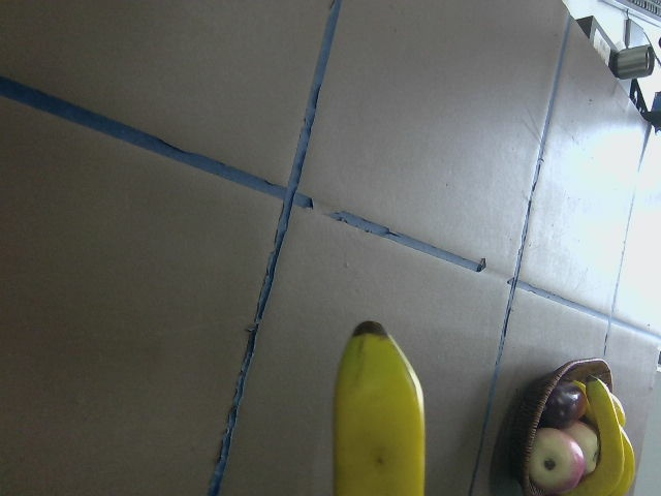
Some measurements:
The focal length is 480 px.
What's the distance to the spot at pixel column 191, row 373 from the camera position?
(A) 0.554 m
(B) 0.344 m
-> B
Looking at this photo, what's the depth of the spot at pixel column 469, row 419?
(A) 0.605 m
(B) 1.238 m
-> A
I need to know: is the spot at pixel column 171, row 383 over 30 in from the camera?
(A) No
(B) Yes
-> A
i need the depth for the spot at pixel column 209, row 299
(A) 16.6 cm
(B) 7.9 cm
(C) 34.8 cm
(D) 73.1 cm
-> C
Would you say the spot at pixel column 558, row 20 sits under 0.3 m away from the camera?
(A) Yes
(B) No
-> B
